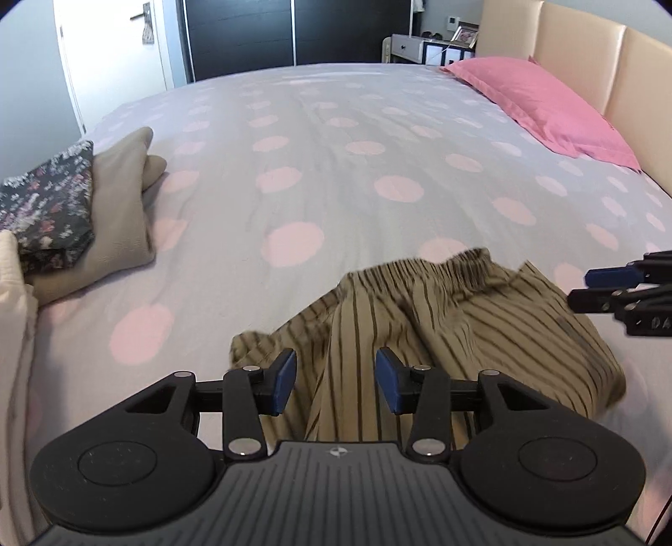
Comparing how far the bed at (345, 126) and the surface at (198, 344) are from the camera, the nearer is the surface at (198, 344).
Of the surface at (576, 198) and the pink pillow at (542, 105), the one in front from the camera's view is the surface at (576, 198).
The front-to-back separation from the surface at (98, 261) back to the surface at (458, 40) is 109 centimetres.
The surface at (521, 268) sits 28 centimetres from the camera.
From the viewpoint of this photo, the surface at (134, 91) is 154 centimetres away.
